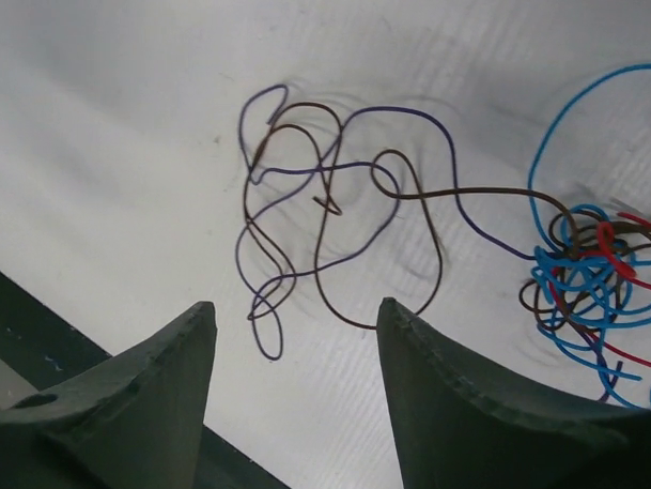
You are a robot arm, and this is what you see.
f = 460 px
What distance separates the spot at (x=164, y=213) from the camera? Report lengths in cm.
30.5 cm.

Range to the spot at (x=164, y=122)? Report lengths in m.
That's 0.276 m.

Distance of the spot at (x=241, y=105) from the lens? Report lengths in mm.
251 mm.

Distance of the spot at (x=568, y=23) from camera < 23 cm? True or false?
true

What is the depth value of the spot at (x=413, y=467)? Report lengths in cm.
Approximately 10.3 cm.

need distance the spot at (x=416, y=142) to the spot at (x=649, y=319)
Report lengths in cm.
They're about 12.9 cm apart.

